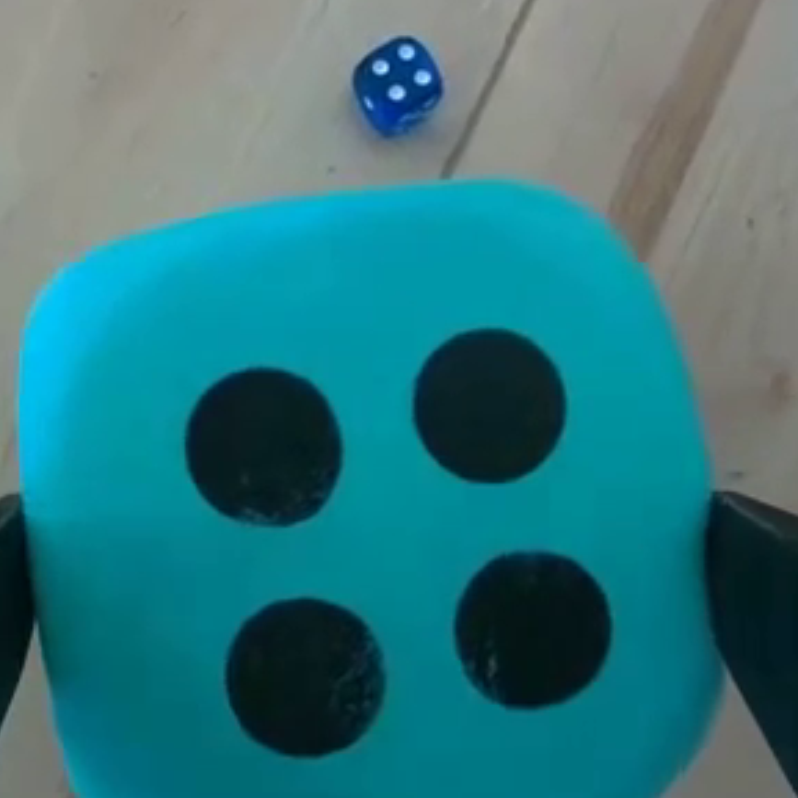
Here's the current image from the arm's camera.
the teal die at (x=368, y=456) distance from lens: 0.105 m
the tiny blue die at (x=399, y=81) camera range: 0.165 m
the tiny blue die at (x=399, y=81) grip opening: 0.016 m
